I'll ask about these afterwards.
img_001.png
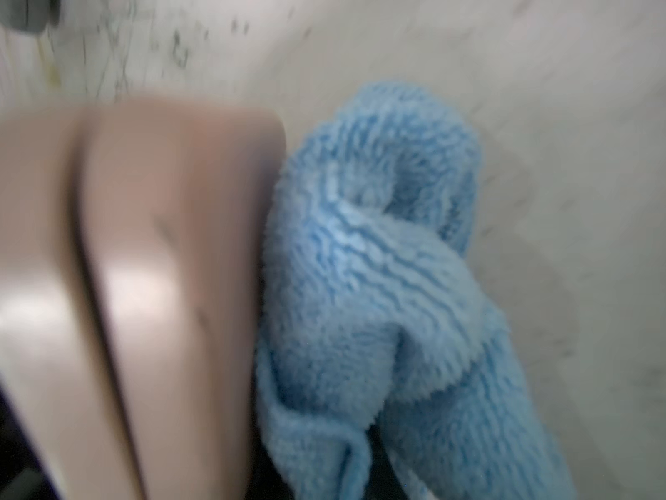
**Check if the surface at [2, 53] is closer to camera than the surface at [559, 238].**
no

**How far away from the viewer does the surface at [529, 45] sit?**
6 cm

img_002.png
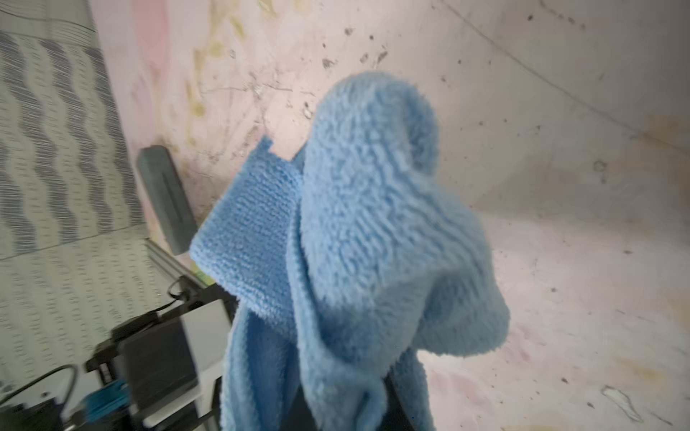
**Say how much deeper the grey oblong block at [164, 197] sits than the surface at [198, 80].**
9 cm

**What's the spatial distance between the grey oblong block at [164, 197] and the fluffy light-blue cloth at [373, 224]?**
43 cm

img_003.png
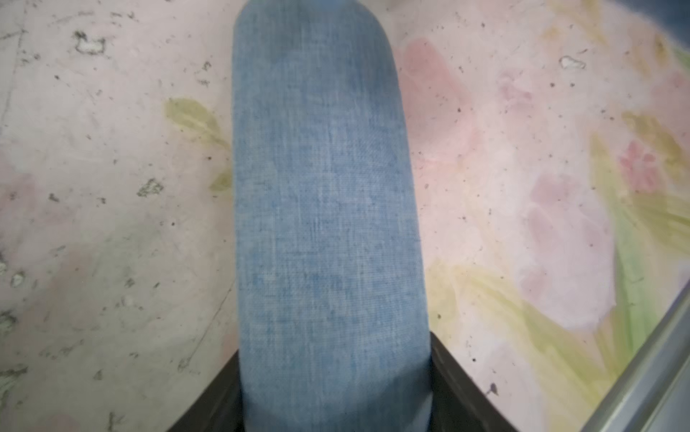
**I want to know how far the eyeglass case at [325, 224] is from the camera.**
7 cm

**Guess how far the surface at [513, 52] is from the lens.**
14 cm

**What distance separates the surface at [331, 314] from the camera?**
7 cm

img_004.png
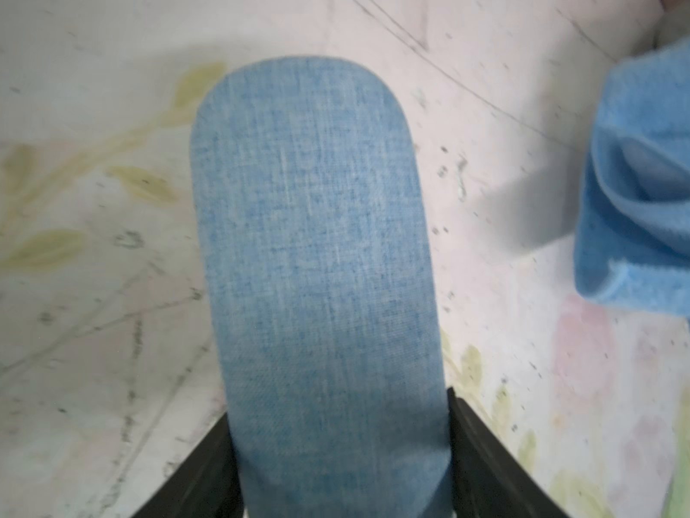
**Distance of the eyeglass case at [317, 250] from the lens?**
7 cm

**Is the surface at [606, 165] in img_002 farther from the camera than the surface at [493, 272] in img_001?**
yes

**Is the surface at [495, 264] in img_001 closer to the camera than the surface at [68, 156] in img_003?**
yes

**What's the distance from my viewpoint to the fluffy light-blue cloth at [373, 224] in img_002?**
6 cm

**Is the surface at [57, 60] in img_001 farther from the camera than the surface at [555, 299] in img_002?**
yes

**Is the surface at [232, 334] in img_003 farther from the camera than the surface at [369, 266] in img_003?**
yes

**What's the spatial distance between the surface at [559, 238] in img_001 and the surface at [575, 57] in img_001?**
3 cm

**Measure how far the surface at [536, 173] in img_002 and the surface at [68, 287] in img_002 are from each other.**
80 cm

